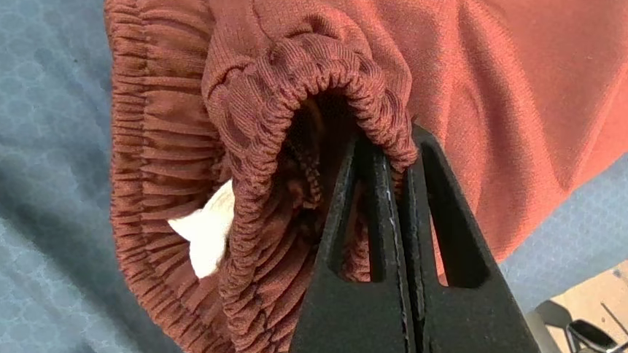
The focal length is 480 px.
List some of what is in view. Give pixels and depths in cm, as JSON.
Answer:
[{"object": "gathered waistband", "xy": [313, 66], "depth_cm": 9.4}]

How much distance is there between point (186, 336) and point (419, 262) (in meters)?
0.09

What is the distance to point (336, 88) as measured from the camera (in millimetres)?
97

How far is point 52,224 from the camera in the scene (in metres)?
0.17

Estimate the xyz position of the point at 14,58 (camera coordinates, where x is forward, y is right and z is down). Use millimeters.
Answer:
(171, -105, -41)

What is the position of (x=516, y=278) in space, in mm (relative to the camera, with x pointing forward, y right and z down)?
(247, 108, 55)

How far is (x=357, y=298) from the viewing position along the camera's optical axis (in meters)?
0.08

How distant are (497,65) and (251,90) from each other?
0.244 feet

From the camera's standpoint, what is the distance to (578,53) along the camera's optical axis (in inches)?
6.55

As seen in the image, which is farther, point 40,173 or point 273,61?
point 40,173

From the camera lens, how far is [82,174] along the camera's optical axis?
17.9 cm

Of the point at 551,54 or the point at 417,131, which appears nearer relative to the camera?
the point at 417,131

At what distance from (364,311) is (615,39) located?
0.15 m

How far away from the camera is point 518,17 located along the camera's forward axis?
0.571 feet

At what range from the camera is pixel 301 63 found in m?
0.10

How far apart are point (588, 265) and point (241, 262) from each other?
0.775 feet

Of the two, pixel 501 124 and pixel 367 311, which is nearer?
pixel 367 311

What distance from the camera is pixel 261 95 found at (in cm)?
10.2
